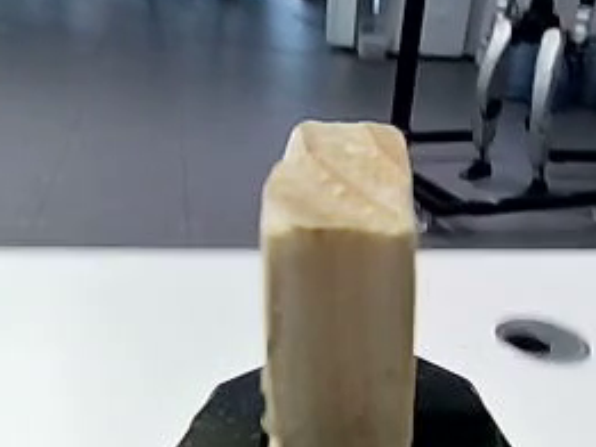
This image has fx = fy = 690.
Operator: So how far away from us is the short crossbar at x=339, y=236 in this picture (centimeters)?
Robot: 5.7 centimetres
Operator: Give the depth of the spot at x=391, y=147 relative to the camera. (Unit: centimeters)
Robot: 7.5 centimetres
Operator: From the camera, how far is the spot at x=387, y=313 (centimeters)?
Robot: 5.8 centimetres
Operator: Could you estimate how far the spot at x=329, y=309 is from the camera (centimeters)?
Robot: 5.8 centimetres
Operator: Camera-to-spot at x=272, y=407 range (centimeters)?
Robot: 6.1 centimetres
